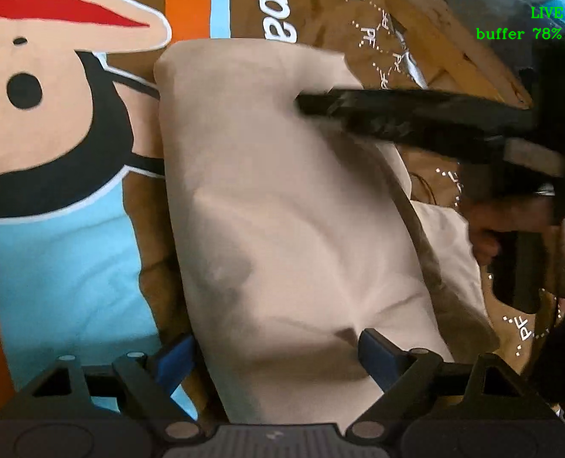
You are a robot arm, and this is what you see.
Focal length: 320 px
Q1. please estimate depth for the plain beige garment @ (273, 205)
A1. The plain beige garment @ (273, 205) sits about 15.7 cm away.

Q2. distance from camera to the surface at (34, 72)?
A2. About 16.2 cm from the camera.

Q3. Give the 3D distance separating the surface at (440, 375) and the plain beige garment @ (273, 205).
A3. Roughly 10.8 cm.

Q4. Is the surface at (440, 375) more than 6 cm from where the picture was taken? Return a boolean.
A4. True

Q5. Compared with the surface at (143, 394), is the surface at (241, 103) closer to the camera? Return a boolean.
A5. False

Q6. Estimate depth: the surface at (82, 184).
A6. I'd estimate 15.5 cm.

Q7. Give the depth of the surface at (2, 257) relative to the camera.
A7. It's about 10.7 cm away.

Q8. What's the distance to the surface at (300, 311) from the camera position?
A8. Estimated at 13.9 cm.

